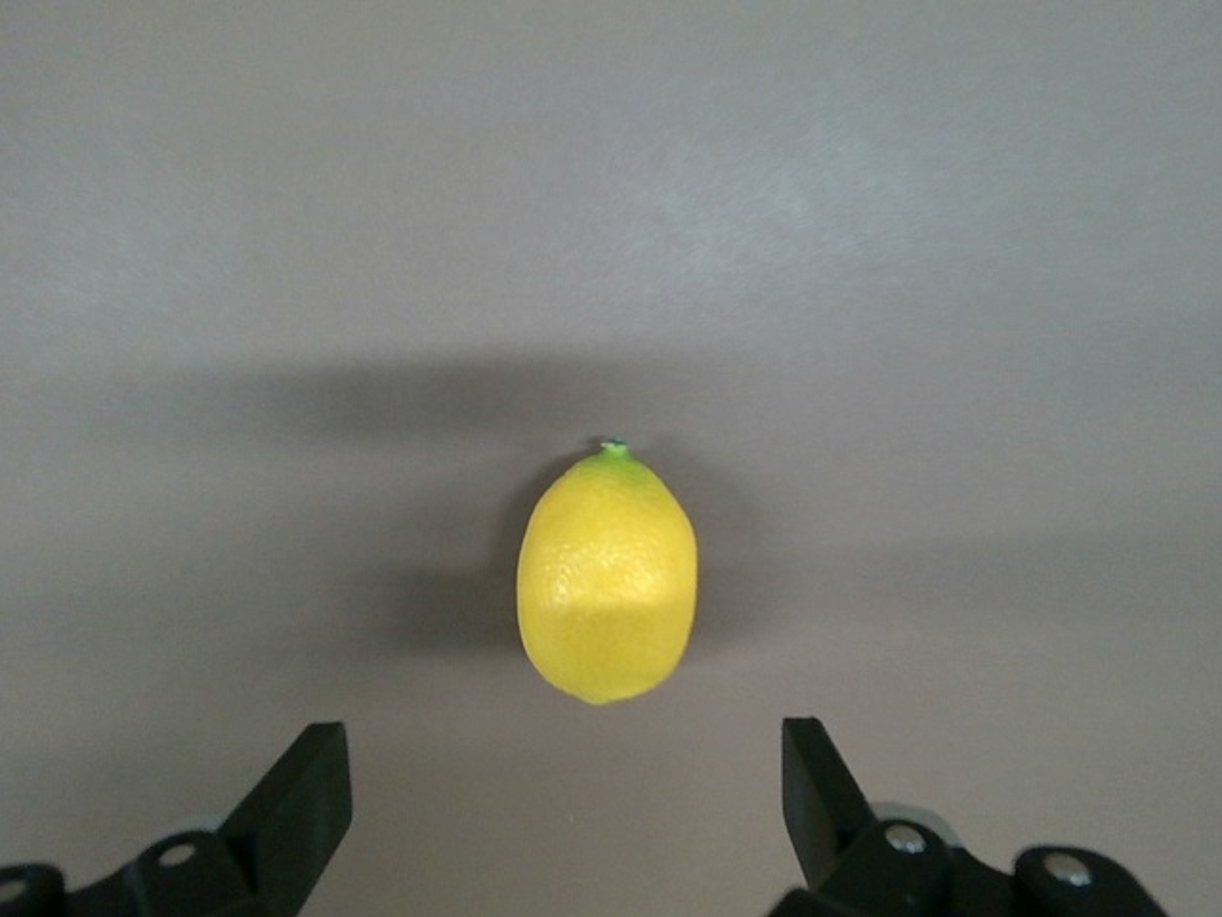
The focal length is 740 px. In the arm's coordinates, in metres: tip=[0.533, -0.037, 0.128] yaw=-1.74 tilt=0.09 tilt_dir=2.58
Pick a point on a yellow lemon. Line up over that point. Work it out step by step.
Yellow lemon: pixel (608, 577)
Spot straight below the gripper: (584, 618)
Offset right in the image ~ 0.008 m
Offset up in the image ~ 0.013 m
Image right, in the arm's axes = (cos(yaw), sin(yaw)) = (cos(-1.74), sin(-1.74)) = (-0.168, -0.986)
Image up, in the arm's axes = (-sin(yaw), cos(yaw)) = (0.986, -0.168)
Move = offset right * image right + offset up * image up = 0.008 * (-0.168, -0.986) + 0.013 * (0.986, -0.168) = (0.011, -0.010) m
New position = tip + move = (0.533, -0.037) + (0.011, -0.010) = (0.544, -0.047) m
Distance to move = sqrt(0.011**2 + (-0.010)**2) = 0.015 m
Lined up to begin with (within 0.02 m)? 0.015 < 0.02, so yes
